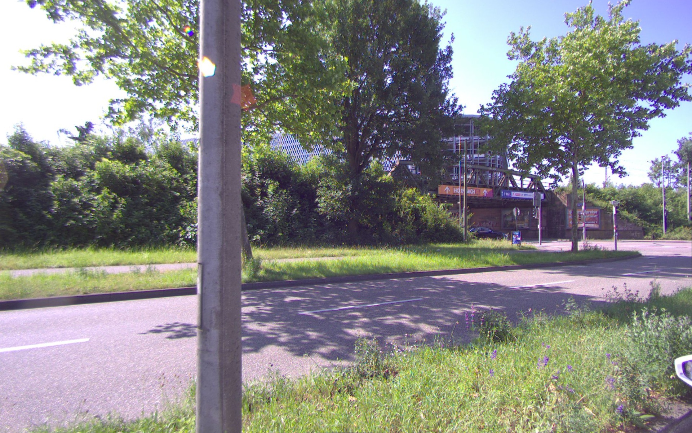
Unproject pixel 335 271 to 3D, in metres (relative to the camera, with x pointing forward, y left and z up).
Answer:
(10.43, 0.38, -1.49)

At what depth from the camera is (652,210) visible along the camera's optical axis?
47711 millimetres

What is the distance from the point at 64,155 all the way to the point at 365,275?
820 inches

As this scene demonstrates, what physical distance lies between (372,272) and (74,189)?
57.5 ft

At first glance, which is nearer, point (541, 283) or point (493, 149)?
point (541, 283)

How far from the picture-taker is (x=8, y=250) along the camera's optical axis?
15628 millimetres

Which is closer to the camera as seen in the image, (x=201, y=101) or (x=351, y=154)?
(x=201, y=101)

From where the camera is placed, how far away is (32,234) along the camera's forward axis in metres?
16.7

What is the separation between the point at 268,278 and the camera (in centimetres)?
937

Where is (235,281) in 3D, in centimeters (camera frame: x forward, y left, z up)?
(895, 285, -150)

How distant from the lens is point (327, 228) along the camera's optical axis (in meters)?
24.1

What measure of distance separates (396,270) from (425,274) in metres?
1.01

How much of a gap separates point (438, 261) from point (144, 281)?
9.43 meters

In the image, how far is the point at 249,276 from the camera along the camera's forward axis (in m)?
9.30

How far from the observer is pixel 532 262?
581 inches

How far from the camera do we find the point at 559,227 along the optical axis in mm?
49509

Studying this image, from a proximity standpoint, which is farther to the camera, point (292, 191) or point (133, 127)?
point (133, 127)

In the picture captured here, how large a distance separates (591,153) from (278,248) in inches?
789

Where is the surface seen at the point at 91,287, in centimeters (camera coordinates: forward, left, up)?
(774, 562, -143)

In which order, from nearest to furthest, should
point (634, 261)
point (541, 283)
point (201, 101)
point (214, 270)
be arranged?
point (201, 101)
point (541, 283)
point (214, 270)
point (634, 261)

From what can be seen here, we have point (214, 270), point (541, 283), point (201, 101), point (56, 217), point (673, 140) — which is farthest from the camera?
point (673, 140)

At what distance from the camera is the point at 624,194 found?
48.6 m

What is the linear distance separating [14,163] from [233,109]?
23.0m
